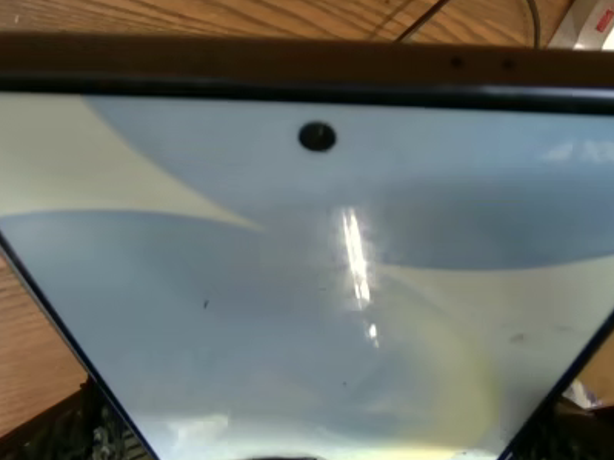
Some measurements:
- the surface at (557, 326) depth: 6.6 centimeters
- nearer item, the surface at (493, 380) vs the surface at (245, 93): the surface at (245, 93)
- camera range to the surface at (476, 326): 6.8 centimeters
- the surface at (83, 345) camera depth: 7.5 centimeters
